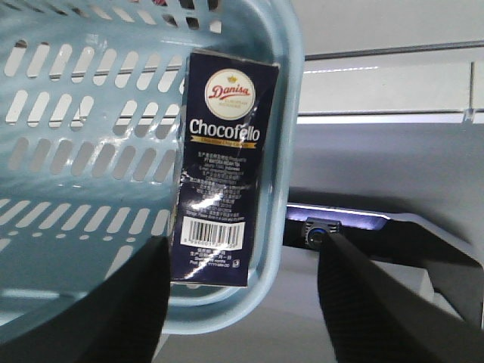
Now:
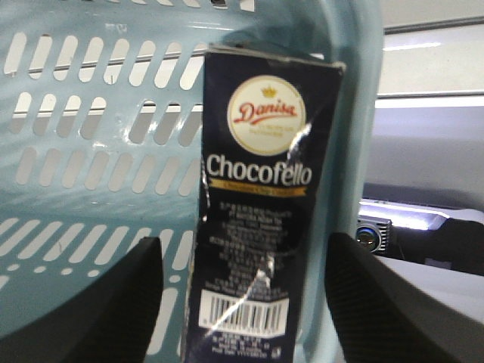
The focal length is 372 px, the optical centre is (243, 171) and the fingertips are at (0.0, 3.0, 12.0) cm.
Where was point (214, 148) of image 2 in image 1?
[195, 115]
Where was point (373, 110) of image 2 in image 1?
[298, 98]
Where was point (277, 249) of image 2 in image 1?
[237, 184]
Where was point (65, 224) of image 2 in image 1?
[53, 203]
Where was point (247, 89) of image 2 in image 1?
[218, 77]
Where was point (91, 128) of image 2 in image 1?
[80, 122]
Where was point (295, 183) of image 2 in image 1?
[248, 139]
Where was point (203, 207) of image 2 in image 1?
[186, 156]
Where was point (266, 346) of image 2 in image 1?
[229, 258]
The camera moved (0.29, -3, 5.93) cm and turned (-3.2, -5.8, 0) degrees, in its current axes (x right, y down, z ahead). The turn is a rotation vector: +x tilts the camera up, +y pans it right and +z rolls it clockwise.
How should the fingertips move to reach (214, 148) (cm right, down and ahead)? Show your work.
In image 1: (195, 115)
Lens distortion: small
Corrected for the turn = (195, 115) rotated by (3.2, 5.8, 0) degrees = (233, 94)
Disparity in y = 94 - 148 = -54 px
Pixels from centre = 94 - 171 = -77 px
Depth = (focal length * move down - pixels from centre * move ahead) / disparity = (372 * (-3) - (-77) * 5.93) / (-54) = (-1116 - (-456.61)) / (-54) = -659.39 / (-54) = 12.2 cm
Right of the camera = (x - centre x) * depth / focal length = (214 - 243) * 12.2 / 372 = -1.0 cm
Down from the camera = (y - centre y) * depth / focal length = (148 - 171) * 12.2 / 372 = -0.8 cm
Offset = (right, down, depth) - fingertips = (-1.0, -0.8, 12.2) - (0.0, 3.0, 12.0) = (-1.0, -3.8, 0.2) cm
Between the fingers? no
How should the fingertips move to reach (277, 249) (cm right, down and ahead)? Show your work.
In image 1: (237, 184)
Lens distortion: small
Corrected for the turn = (237, 184) rotated by (3.2, 5.8, 0) degrees = (275, 163)
Disparity in y = 163 - 249 = -86 px
Pixels from centre = 163 - 171 = -8 px
Depth = (focal length * move down - pixels from centre * move ahead) / disparity = (372 * (-3) - (-8) * 5.93) / (-86) = (-1116 - (-47.44)) / (-86) = -1068.56 / (-86) = 12.4 cm
Right of the camera = (x - centre x) * depth / focal length = (277 - 243) * 12.4 / 372 = 1.1 cm
Down from the camera = (y - centre y) * depth / focal length = (249 - 171) * 12.4 / 372 = 2.6 cm
Offset = (right, down, depth) - fingertips = (1.1, 2.6, 12.4) - (0.0, 3.0, 12.0) = (1.1, -0.4, 0.4) cm
Between the fingers? yes
